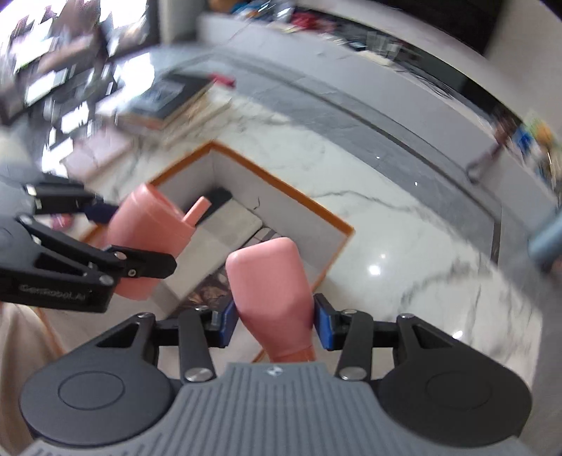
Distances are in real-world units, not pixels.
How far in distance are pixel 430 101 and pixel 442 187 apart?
0.521m

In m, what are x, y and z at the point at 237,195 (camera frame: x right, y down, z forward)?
(-0.055, -0.056, 0.360)

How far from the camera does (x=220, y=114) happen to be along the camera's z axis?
21.15 inches

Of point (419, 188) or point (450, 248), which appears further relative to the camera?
point (419, 188)

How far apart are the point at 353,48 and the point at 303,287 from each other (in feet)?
5.783

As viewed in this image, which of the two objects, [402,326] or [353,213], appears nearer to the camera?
[402,326]

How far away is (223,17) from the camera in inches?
62.04

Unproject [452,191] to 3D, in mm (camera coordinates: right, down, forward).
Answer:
(925, -234, 1149)

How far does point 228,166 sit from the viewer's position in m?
0.332

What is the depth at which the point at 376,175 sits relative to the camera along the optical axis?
0.493 meters

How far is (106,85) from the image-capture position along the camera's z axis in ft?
3.980

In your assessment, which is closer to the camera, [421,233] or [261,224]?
[261,224]

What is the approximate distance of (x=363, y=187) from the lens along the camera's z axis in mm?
469

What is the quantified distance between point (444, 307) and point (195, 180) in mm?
429

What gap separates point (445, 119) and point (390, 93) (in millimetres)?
372

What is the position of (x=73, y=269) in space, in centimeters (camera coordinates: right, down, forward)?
(-9.3, 1.6, 9.3)

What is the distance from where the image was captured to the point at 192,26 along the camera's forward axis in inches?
72.51

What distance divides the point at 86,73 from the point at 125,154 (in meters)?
1.627

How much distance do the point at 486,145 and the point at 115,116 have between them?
1.689 m

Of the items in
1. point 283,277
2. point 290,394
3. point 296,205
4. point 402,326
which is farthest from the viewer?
point 296,205

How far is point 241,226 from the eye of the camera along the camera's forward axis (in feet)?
1.149

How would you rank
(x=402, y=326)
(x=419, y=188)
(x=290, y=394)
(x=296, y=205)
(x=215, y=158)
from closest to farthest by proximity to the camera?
(x=290, y=394), (x=402, y=326), (x=296, y=205), (x=215, y=158), (x=419, y=188)

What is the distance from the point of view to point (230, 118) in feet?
1.753
